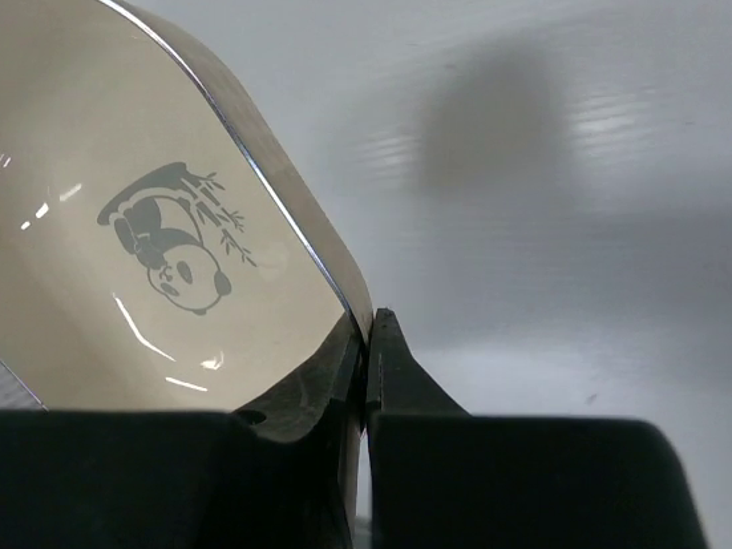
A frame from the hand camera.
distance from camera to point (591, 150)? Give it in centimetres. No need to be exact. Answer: Approximately 23 centimetres
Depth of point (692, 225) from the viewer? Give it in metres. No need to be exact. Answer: Approximately 0.22 metres
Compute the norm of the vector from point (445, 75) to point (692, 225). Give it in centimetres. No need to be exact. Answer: Approximately 14 centimetres
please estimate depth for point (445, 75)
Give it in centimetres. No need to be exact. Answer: Approximately 26 centimetres
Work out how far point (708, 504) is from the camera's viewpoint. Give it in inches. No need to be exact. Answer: Approximately 10 inches
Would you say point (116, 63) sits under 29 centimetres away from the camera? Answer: Yes
